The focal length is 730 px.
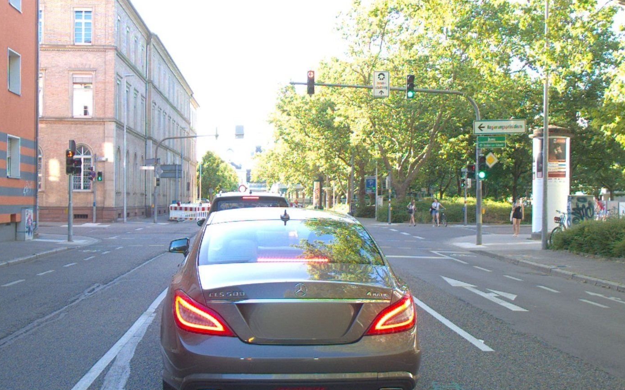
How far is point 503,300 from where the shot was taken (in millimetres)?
11852

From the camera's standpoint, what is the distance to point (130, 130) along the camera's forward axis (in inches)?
1920

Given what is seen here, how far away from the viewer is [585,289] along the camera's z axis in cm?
1389

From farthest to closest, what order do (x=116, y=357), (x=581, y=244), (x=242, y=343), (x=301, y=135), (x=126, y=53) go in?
(x=301, y=135), (x=126, y=53), (x=581, y=244), (x=116, y=357), (x=242, y=343)

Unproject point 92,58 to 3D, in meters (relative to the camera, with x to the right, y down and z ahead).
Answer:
(-13.29, -7.90, 43.56)

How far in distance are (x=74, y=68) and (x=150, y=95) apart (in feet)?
41.5

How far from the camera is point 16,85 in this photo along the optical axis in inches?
983

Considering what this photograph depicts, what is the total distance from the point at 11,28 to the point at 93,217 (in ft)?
68.6

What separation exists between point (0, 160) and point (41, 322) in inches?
602

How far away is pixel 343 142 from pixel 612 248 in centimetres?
4753

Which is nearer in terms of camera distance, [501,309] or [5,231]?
[501,309]

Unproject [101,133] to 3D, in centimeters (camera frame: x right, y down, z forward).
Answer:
(-1277, -354, 4361)

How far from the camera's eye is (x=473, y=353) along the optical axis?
748 cm

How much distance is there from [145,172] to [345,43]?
61.0 feet

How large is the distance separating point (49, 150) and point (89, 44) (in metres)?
6.56

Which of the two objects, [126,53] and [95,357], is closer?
[95,357]

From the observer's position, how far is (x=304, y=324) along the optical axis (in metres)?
4.62

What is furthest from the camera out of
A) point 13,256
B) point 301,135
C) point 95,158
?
point 301,135

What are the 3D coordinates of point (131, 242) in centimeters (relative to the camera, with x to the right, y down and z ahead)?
(-650, 163, 2597)

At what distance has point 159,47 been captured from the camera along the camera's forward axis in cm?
5918

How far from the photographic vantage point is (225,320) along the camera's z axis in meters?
4.55

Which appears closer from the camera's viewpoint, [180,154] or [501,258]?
[501,258]

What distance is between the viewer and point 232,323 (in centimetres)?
453
